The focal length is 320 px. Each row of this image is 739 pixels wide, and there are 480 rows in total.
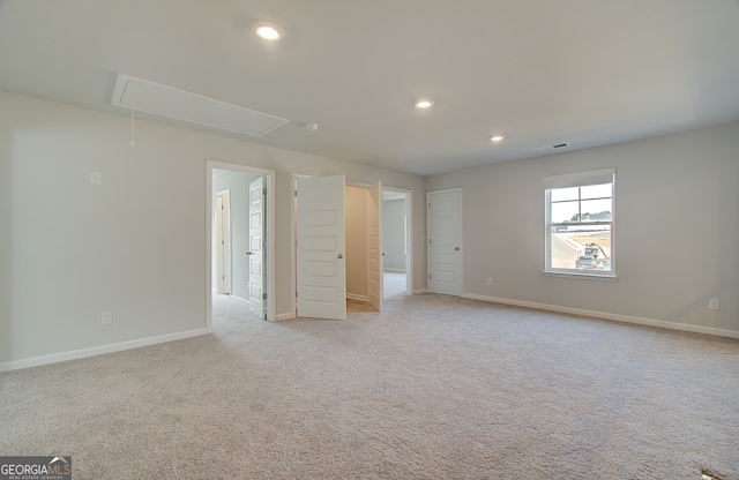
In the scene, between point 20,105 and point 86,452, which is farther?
point 20,105

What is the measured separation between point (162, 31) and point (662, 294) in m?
5.89

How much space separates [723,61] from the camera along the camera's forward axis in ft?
7.84

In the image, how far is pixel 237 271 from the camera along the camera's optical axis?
241 inches

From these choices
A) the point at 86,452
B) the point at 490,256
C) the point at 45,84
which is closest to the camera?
the point at 86,452

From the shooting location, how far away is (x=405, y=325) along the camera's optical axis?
4301mm

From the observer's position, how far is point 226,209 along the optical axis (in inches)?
262

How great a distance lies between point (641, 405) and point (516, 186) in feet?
13.0

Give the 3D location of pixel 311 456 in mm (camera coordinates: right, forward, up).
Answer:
(-317, 1740, -1175)

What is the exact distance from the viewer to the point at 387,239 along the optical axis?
37.2 feet

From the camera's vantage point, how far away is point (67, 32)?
202 cm

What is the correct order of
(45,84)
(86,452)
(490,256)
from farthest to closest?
(490,256)
(45,84)
(86,452)

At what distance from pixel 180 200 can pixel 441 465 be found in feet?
12.1

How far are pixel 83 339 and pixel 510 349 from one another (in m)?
4.33

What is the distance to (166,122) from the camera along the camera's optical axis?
355 cm

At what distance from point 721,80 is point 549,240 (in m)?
2.88

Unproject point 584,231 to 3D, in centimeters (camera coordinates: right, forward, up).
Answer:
(328, 488, 13)

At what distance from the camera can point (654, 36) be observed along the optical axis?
82.4 inches

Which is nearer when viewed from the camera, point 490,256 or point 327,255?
point 327,255

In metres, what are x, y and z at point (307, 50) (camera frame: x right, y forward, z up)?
(-0.43, 2.21, 1.31)

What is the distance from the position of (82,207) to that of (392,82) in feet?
10.6

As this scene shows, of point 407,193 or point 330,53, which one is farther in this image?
point 407,193

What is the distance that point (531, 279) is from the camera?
5371 mm
